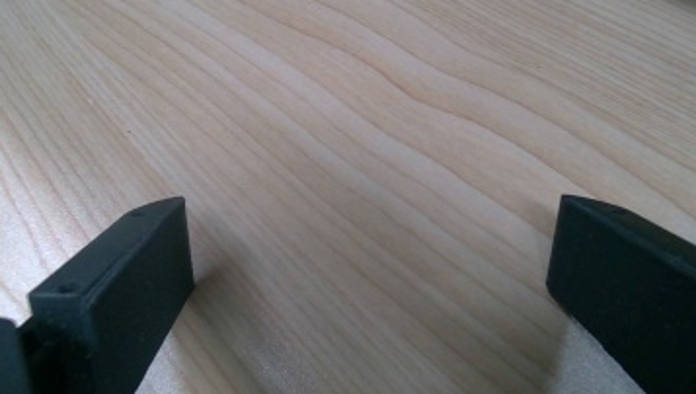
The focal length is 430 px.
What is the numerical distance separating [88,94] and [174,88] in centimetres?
2.9

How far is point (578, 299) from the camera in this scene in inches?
3.49

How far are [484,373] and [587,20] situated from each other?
14.5 centimetres

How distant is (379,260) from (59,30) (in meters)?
0.148

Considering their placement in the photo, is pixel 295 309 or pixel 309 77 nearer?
pixel 295 309

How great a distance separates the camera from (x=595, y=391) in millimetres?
108

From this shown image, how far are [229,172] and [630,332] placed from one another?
10.7 centimetres

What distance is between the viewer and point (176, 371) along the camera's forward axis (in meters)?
0.104

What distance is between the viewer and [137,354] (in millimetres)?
69

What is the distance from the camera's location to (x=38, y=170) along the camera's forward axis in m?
0.127

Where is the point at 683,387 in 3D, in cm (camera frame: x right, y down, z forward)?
(5.1, 2.9, 6.7)

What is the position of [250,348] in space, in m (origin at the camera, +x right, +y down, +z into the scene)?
(-0.025, 0.038, 0.107)

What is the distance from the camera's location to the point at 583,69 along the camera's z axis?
0.159 m

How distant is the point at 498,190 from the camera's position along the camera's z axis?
0.133 meters

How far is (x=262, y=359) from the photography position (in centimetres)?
10.6

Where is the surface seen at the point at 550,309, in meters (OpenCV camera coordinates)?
(0.054, 0.030, 0.117)

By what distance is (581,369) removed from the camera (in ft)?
0.361

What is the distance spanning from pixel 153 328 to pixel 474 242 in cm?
8.8

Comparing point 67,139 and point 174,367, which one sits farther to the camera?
point 67,139

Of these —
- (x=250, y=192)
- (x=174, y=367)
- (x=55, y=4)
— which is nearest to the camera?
(x=174, y=367)

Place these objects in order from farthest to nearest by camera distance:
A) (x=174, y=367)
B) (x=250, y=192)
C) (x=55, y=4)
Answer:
(x=55, y=4) → (x=250, y=192) → (x=174, y=367)

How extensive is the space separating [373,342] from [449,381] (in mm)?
21

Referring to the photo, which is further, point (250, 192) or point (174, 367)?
point (250, 192)
